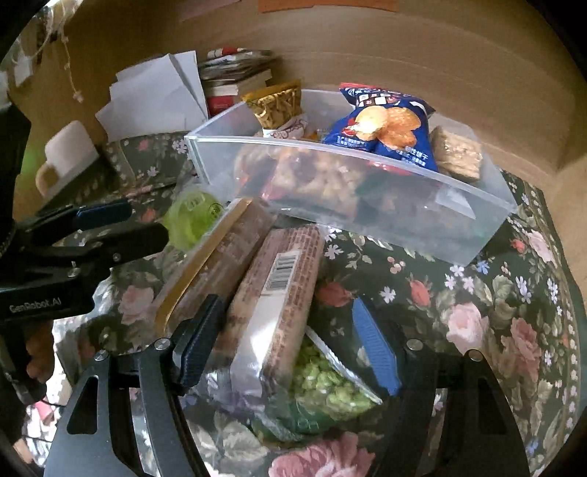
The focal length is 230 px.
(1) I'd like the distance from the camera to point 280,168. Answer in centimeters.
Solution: 15.4
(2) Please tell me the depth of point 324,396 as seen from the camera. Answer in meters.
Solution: 0.081
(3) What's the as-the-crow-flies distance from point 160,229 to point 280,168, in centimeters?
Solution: 9.0
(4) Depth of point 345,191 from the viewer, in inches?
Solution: 5.8
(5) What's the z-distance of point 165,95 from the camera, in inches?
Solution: 9.9
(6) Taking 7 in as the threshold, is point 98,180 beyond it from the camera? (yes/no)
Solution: Yes
